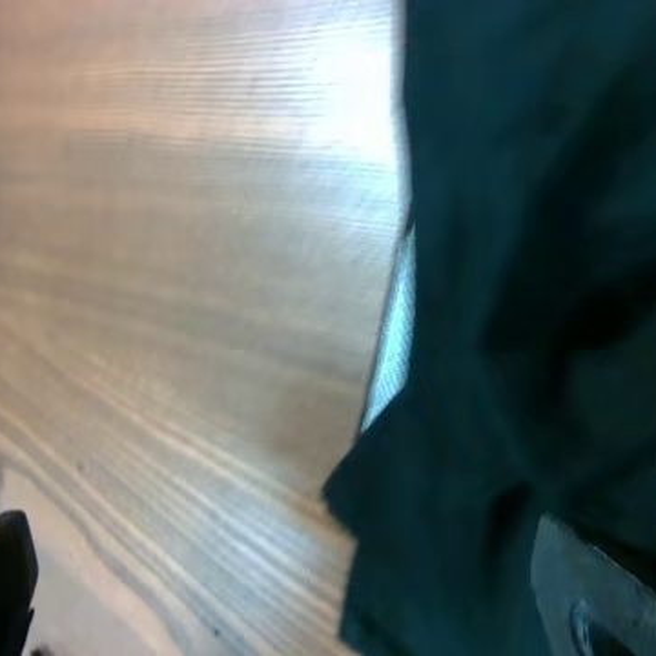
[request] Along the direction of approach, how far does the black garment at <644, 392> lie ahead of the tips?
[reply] 67 mm
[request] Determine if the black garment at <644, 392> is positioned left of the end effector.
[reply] no
